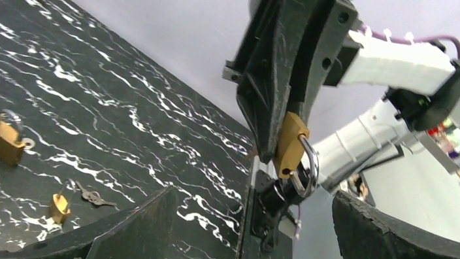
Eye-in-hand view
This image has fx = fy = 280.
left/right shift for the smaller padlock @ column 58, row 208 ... left by 23.6 centimeters
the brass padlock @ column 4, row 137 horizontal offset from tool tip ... left by 29.7 centimeters
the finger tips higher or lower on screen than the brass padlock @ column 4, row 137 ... lower
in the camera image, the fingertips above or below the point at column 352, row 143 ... below
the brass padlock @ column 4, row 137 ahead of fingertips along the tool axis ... 15.0 centimeters
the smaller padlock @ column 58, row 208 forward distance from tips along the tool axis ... 8.8 centimeters
